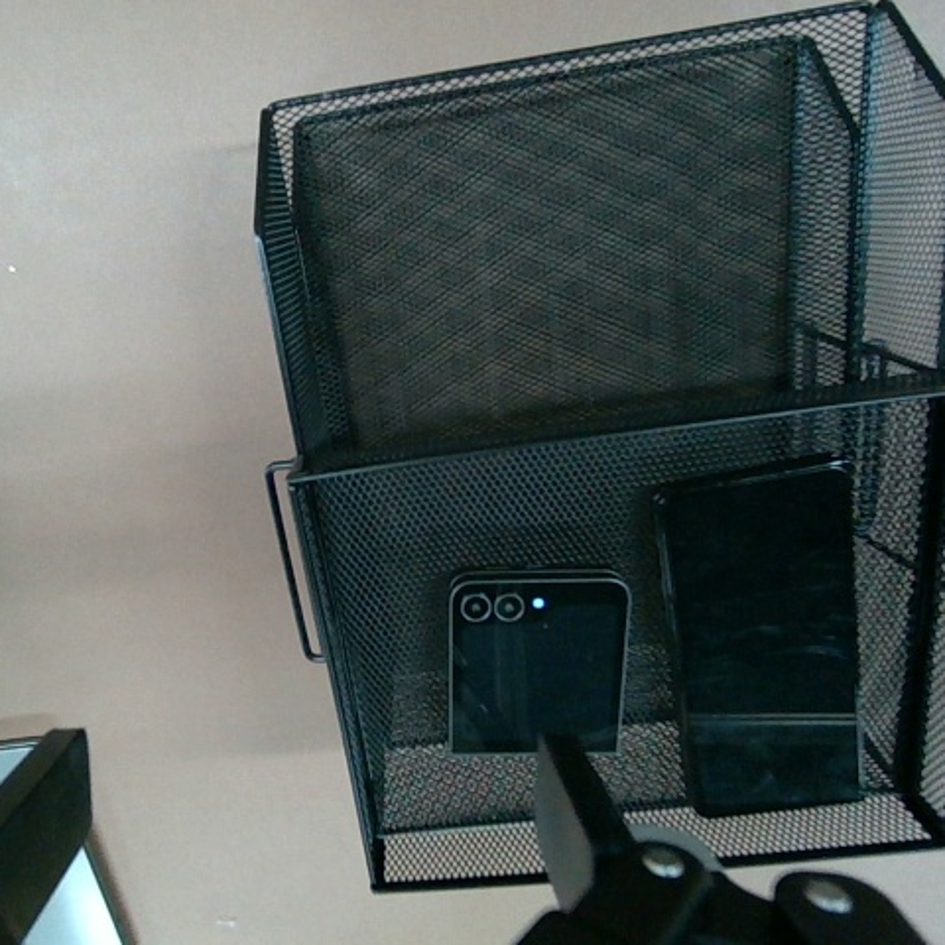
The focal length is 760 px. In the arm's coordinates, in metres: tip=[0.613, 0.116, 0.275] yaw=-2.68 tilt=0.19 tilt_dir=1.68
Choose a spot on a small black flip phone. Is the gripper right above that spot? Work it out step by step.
Small black flip phone: at (532, 662)
Spot straight below the gripper: (364, 516)
Gap right in the picture: about 0.068 m
Gap up in the picture: about -0.058 m
Picture right, in the arm's axes = (cos(yaw), sin(yaw)) = (cos(-2.68), sin(-2.68)) = (-0.895, -0.445)
Picture up, in the arm's axes = (-sin(yaw), cos(yaw)) = (0.445, -0.895)
Move = gap right * picture right + gap up * picture up = 0.068 * (-0.895, -0.445) + (-0.058) * (0.445, -0.895) = (-0.087, 0.022) m
Target = tip + move = (0.613, 0.116) + (-0.087, 0.022) = (0.526, 0.138) m
Length of the move = sqrt((-0.087)^2 + 0.022^2) = 0.090 m
Lined up (within 0.02 m)? 0.090 >= 0.02, so no
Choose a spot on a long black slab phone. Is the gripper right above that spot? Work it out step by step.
Long black slab phone: at (760, 638)
Spot straight below the gripper: (364, 516)
Gap right in the picture: about 0.158 m
Gap up in the picture: about -0.048 m
Picture right, in the arm's axes = (cos(yaw), sin(yaw)) = (cos(-2.68), sin(-2.68)) = (-0.895, -0.445)
Picture up, in the arm's axes = (-sin(yaw), cos(yaw)) = (0.445, -0.895)
Move = gap right * picture right + gap up * picture up = 0.158 * (-0.895, -0.445) + (-0.048) * (0.445, -0.895) = (-0.163, -0.027) m
Target = tip + move = (0.613, 0.116) + (-0.163, -0.027) = (0.450, 0.089) m
Length of the move = sqrt((-0.163)^2 + (-0.027)^2) = 0.165 m
Lined up (within 0.02 m)? 0.165 >= 0.02, so no
